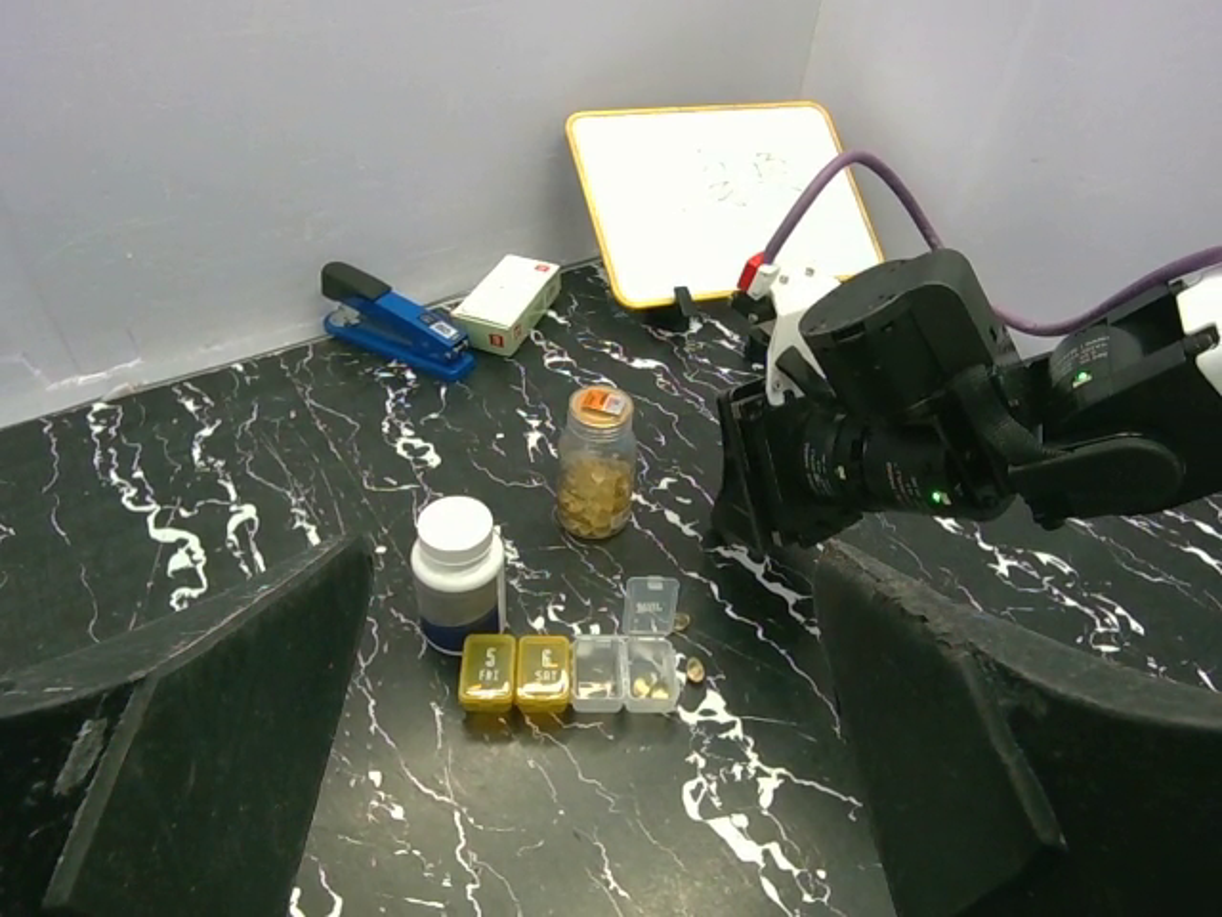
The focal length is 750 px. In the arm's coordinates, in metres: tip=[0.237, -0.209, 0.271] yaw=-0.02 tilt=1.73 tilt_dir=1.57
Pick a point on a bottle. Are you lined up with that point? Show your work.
Bottle: at (455, 553)
Where the gripper would land, going straight down: below the picture
Error right in the picture ≈ -0.059 m
Error up in the picture ≈ 0.155 m
Picture right, in the arm's axes = (cos(yaw), sin(yaw)) = (cos(-0.02), sin(-0.02)) = (1.000, -0.020)
Picture up, in the arm's axes = (-sin(yaw), cos(yaw)) = (0.020, 1.000)
Move = error right × picture right + error up × picture up = -0.059 × (1.000, -0.020) + 0.155 × (0.020, 1.000) = (-0.056, 0.156) m
Goal = tip + move = (0.237, -0.209) + (-0.056, 0.156) = (0.181, -0.053) m
Length of the move = √((-0.056)² + 0.156²) = 0.166 m
Lined up (within 0.02 m)? 0.166 ≥ 0.02, so no
